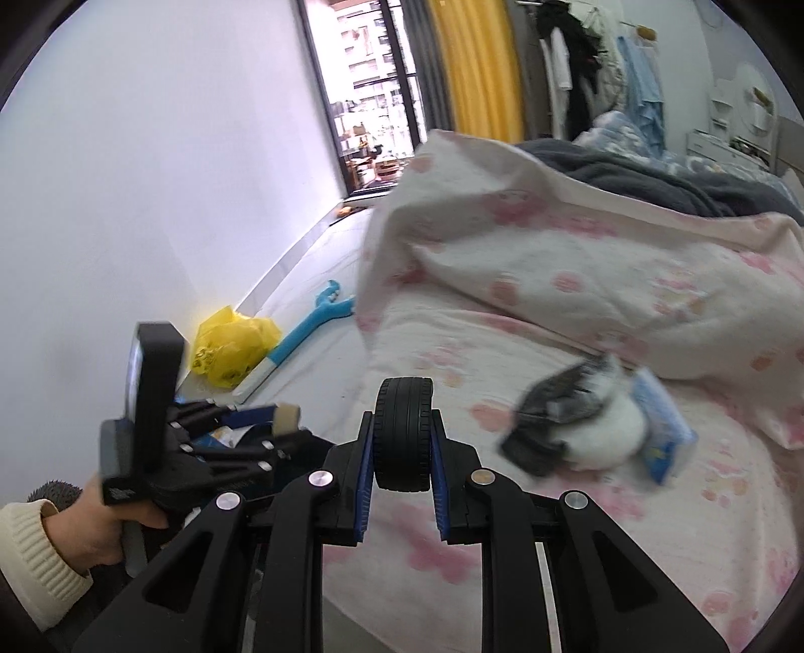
Q1. Determine whether the small black wheel at column 403, row 422 is wider than 4 cm.
A1. no

Q2. Give me the depth of the small black wheel at column 403, row 422. I need it in cm. A rough figure will do. Number only.
A2. 11

